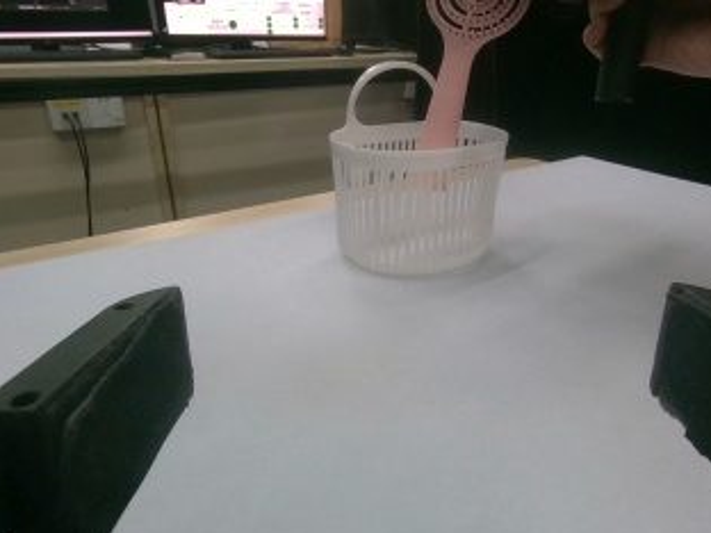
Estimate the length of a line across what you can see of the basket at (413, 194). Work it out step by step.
Actual span ≈ 12.1 cm
Opposite edges: (334, 158), (498, 184)
Apparent span = √((498 − 334)² + (184 − 158)²) = 166 px
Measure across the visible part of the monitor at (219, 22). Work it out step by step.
Actual span ≈ 58.6 cm
Opposite edges: (158, 22), (324, 22)
Apparent span = 324 − 158 = 166 px
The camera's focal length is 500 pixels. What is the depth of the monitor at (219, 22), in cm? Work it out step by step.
Depth = focal length × actual span / apparent span = 500 × 58.6 / 166 = 176.5 cm
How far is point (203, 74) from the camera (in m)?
1.339
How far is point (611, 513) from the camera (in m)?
0.188
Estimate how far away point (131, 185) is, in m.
1.370
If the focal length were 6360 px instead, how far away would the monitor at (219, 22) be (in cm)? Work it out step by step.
Depth = focal length × actual span / apparent span = 6360 × 58.6 / 166 = 2245.2 cm
